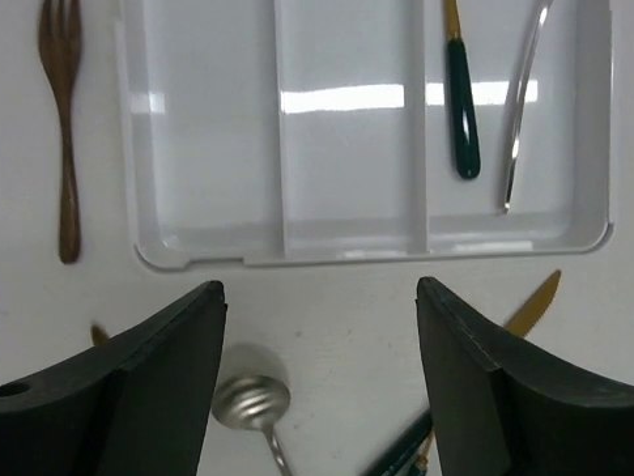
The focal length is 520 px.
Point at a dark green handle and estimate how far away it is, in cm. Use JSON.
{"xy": [462, 109], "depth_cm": 30.3}
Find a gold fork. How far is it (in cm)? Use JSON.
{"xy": [62, 37], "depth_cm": 29.3}
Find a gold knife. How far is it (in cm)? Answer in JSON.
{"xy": [523, 321], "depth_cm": 33.5}
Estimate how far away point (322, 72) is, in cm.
30.4
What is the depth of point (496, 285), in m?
0.332
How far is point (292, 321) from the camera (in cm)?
32.7
